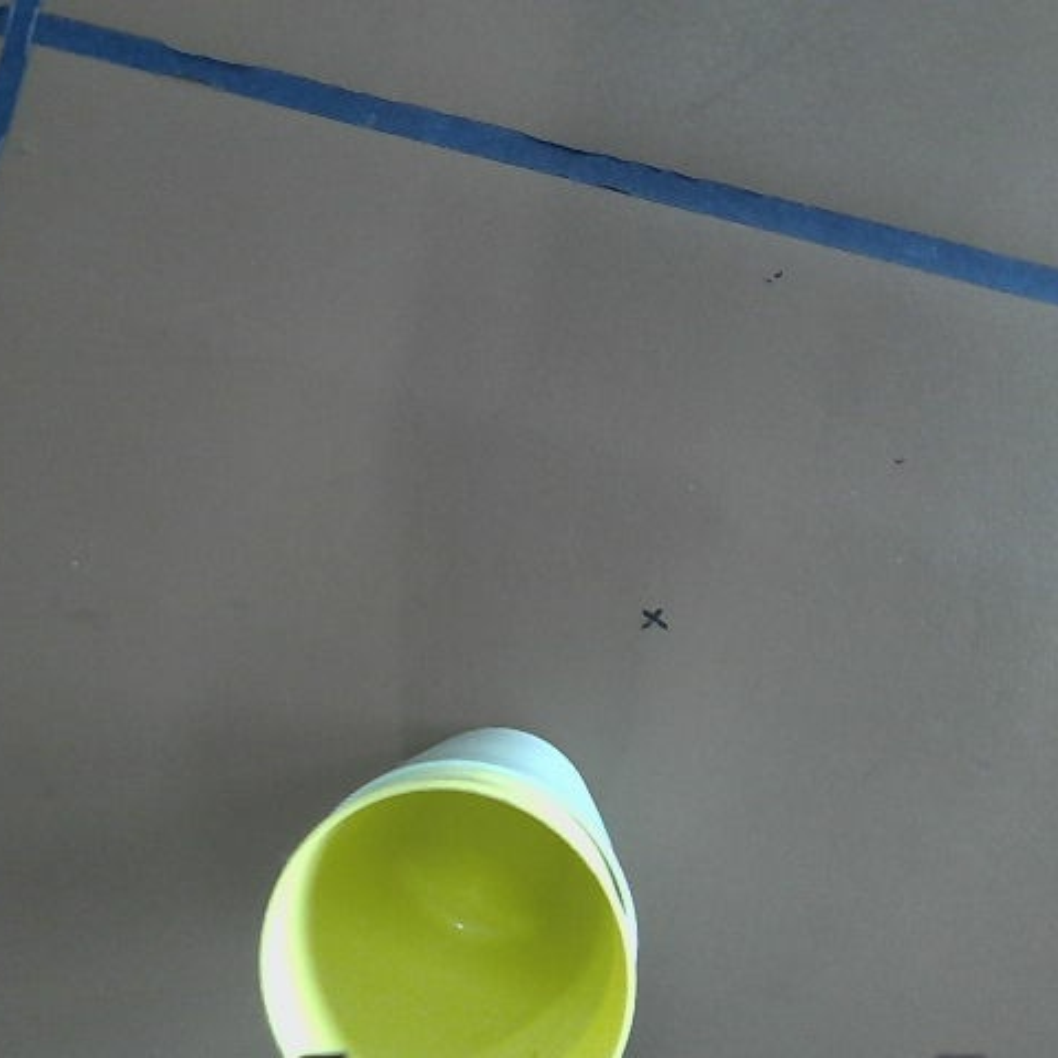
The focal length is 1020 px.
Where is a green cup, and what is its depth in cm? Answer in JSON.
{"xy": [452, 915], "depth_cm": 29.5}
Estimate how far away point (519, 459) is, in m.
0.303
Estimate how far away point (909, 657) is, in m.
0.298
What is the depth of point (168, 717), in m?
0.311
